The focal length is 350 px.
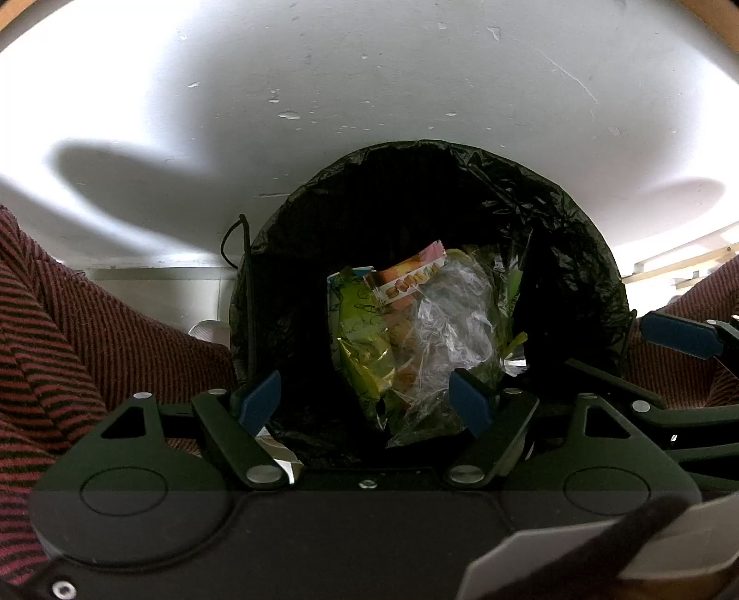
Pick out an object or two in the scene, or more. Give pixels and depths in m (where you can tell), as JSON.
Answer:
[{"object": "crumpled clear plastic bag", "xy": [455, 319]}, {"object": "black bag", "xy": [545, 212], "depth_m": 0.253}, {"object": "yellow-green snack wrapper", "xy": [362, 341]}, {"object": "thin black cable", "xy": [249, 286]}, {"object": "white wall", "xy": [370, 83], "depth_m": 0.198}, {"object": "pink-and-orange printed packet", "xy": [413, 274]}]

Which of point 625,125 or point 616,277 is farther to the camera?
point 616,277

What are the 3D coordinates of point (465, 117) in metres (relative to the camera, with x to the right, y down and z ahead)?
(0.072, -0.128, 0.223)

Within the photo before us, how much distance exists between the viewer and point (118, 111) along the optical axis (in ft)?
0.630

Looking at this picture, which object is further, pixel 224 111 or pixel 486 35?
pixel 224 111

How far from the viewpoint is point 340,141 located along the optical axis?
262 mm

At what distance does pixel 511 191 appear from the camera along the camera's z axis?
256 mm

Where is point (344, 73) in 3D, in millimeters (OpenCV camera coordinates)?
(-14, -139, 189)

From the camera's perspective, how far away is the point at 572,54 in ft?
0.471

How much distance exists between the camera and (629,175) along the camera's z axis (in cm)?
25.2

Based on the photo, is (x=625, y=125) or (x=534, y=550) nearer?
(x=534, y=550)

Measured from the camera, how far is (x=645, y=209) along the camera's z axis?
308 millimetres

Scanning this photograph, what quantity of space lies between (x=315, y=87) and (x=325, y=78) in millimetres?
12

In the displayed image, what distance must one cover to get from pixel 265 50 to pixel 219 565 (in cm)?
23.1

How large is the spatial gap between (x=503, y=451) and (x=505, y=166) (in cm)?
23.6

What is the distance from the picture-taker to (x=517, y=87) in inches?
7.25

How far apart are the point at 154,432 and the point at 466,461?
0.246 feet

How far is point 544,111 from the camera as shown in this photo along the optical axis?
7.94 inches
